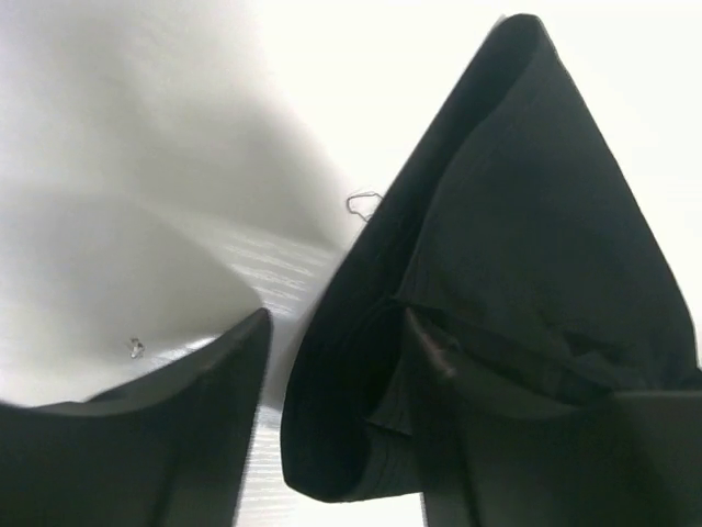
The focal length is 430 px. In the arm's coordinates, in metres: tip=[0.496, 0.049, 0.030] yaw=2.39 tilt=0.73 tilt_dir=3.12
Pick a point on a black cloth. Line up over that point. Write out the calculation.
Black cloth: pixel (508, 231)
Where the gripper would land: (316, 301)
Gap right in the picture ≈ 0.096 m
Gap up in the picture ≈ 0.012 m
Picture right, in the arm's axes = (cos(yaw), sin(yaw)) = (cos(2.39), sin(2.39)) = (-0.731, 0.683)
Picture up, in the arm's axes = (-sin(yaw), cos(yaw)) = (-0.683, -0.731)
Move = gap right * picture right + gap up * picture up = 0.096 * (-0.731, 0.683) + 0.012 * (-0.683, -0.731) = (-0.078, 0.057) m
New position = tip + move = (0.496, 0.049) + (-0.078, 0.057) = (0.418, 0.106) m
Distance to move = sqrt((-0.078)^2 + 0.057^2) = 0.097 m
Lined up before moving (within 0.02 m)? 0.097 >= 0.02, so no
